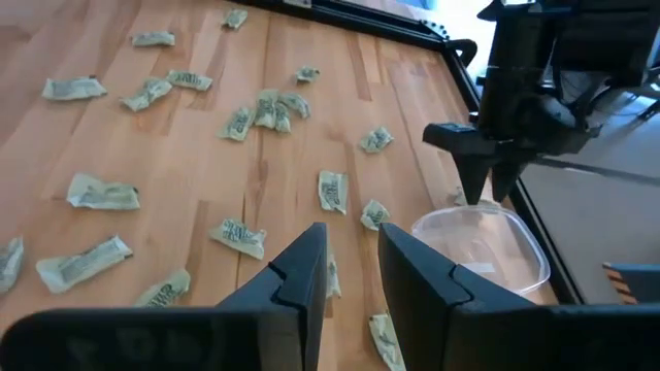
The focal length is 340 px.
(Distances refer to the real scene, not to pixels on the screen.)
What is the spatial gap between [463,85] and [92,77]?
57.1 centimetres

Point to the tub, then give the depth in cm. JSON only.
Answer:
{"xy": [480, 247], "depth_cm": 39.7}

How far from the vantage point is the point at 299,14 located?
1.988 feet

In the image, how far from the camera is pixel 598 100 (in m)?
0.307

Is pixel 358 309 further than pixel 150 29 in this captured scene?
No

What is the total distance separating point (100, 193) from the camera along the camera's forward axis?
30.3 cm

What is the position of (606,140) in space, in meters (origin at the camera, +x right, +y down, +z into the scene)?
(2.063, -0.325, 2.455)

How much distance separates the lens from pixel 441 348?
0.203ft

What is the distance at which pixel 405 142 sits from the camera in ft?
1.568

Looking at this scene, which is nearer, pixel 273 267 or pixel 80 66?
pixel 273 267

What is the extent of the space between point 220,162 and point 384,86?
309 mm

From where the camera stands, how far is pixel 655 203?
83.04 inches

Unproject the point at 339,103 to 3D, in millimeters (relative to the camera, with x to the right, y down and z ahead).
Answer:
(17, -118, 487)

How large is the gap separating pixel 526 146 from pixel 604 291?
5.601 ft

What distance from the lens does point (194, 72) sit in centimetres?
44.1

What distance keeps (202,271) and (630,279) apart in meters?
2.131

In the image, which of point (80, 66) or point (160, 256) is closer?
point (160, 256)

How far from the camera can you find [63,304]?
24.9cm
